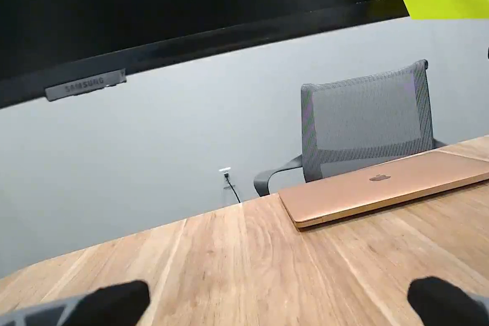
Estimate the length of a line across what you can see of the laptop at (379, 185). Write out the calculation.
Actual size ~ 30.7 cm
Edge pixels: (287, 210), (479, 159)
Size in pixels = sqrt((479 - 287)**2 + (210 - 159)**2) = 199 px
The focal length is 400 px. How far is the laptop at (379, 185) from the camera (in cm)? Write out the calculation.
Depth = focal length * actual size / size in pixels = 400 * 30.7 / 199 = 61.7 cm
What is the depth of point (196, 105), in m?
2.423
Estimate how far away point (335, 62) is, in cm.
249.6
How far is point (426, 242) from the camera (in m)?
0.410
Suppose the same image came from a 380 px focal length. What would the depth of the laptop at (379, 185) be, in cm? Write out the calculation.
Depth = focal length * actual size / size in pixels = 380 * 30.7 / 199 = 58.6 cm
